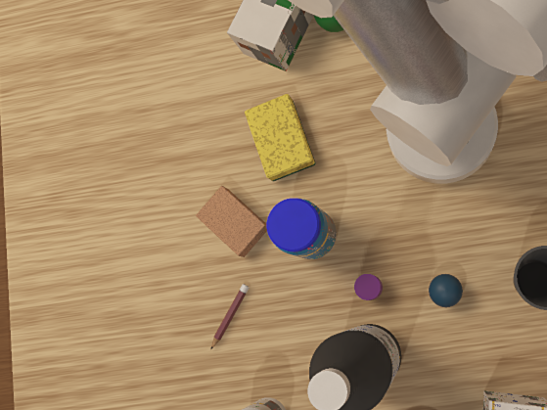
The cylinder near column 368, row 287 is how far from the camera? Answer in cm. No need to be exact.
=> 73
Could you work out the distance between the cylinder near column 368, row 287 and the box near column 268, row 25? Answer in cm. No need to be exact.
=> 34
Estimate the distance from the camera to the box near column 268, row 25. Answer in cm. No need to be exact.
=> 77
